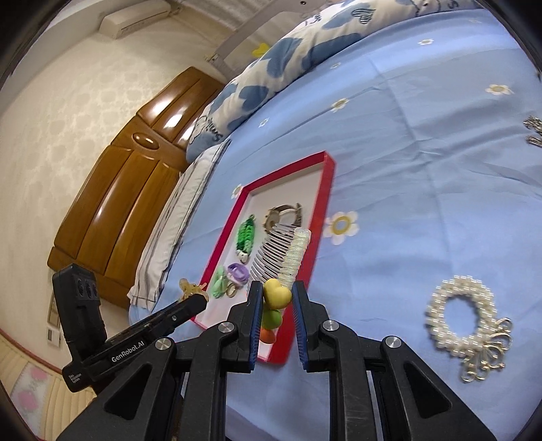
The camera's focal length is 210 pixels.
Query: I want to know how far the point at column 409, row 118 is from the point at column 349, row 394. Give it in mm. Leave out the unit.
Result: 321
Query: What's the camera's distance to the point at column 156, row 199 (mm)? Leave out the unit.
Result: 999
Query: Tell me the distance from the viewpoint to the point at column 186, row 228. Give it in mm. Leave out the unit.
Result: 683
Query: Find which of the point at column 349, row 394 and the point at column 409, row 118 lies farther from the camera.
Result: point at column 409, row 118
